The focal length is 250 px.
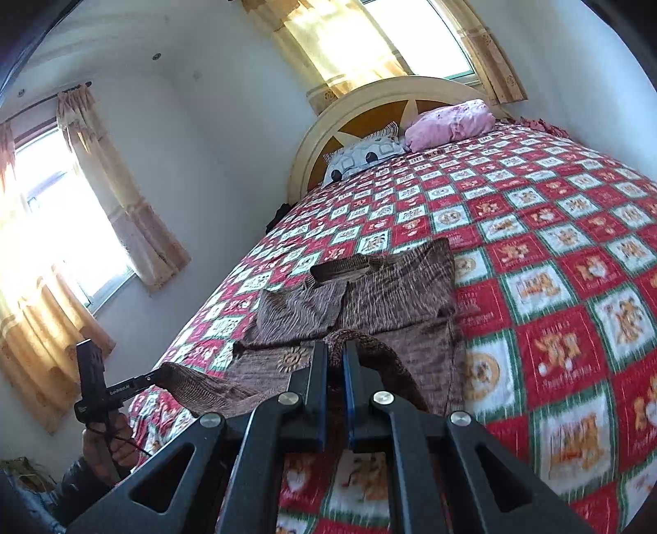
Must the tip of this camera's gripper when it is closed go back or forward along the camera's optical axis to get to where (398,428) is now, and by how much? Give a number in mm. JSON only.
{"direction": "back", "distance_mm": 68}

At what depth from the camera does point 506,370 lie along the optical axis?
0.184 meters

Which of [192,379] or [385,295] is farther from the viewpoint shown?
[385,295]

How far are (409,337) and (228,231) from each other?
2.062m

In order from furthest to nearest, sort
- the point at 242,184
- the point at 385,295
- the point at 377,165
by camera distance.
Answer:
1. the point at 242,184
2. the point at 377,165
3. the point at 385,295

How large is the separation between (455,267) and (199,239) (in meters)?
1.890

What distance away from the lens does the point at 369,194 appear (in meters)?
0.948

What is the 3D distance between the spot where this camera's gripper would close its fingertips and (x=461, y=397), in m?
0.147

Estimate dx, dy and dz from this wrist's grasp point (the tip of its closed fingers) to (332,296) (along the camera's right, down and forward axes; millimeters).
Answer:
(2, -11, 322)

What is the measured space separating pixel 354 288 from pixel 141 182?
1.890 m

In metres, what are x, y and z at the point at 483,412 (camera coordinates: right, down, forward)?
(0.133, 0.114, 0.170)

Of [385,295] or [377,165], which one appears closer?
[385,295]

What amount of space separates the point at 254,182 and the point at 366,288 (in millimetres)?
2100

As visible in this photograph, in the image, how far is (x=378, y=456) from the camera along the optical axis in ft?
0.626

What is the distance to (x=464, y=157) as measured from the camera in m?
0.805

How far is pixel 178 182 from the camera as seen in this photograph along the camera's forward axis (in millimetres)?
1670

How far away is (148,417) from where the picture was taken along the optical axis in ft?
1.431

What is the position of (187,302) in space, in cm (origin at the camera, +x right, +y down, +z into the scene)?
(-100.7, 13.9, 156.5)

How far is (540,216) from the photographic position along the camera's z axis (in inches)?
13.06

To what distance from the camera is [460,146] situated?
965 millimetres

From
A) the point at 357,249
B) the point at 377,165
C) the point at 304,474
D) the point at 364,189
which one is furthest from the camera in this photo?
the point at 377,165

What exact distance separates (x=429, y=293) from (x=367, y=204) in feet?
2.015

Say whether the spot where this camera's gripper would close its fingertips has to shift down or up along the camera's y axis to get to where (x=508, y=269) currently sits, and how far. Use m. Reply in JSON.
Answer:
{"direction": "up", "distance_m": 0.054}

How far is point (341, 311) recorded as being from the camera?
0.418 metres

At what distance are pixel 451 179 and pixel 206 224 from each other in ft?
5.993

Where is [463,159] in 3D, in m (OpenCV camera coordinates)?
(0.507, -0.469, 0.784)

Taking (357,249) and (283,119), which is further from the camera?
(283,119)
